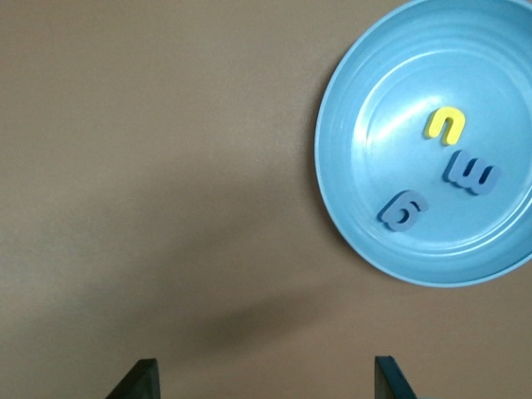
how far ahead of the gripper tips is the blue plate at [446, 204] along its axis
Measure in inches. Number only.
4.7
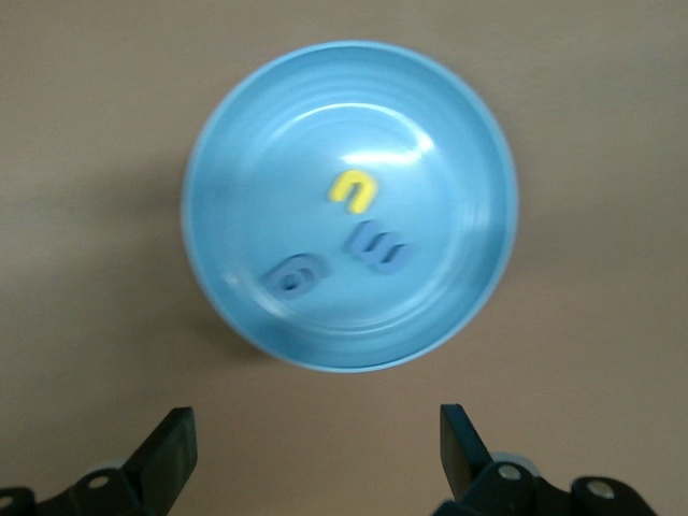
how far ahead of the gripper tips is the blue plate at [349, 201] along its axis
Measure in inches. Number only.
4.4
